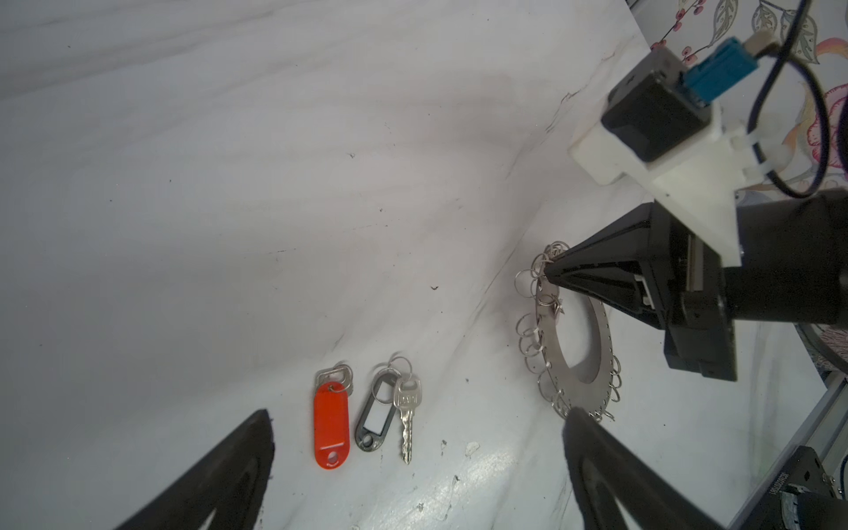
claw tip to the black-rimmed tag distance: 0.13 metres
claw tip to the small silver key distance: 0.13 metres
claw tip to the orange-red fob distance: 0.13 metres
